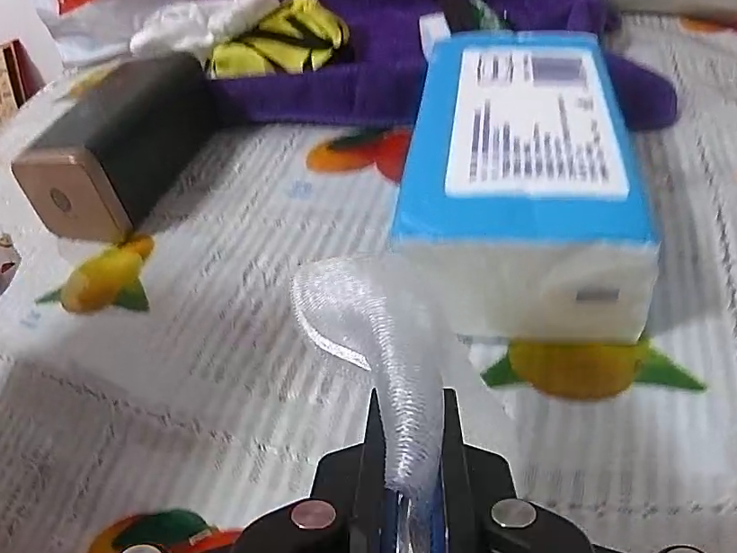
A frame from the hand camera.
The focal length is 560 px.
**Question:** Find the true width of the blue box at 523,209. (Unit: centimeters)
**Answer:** 8.6 cm

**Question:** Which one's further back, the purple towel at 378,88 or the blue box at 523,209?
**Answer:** the purple towel

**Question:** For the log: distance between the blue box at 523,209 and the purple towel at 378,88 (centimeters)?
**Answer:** 17.3 cm

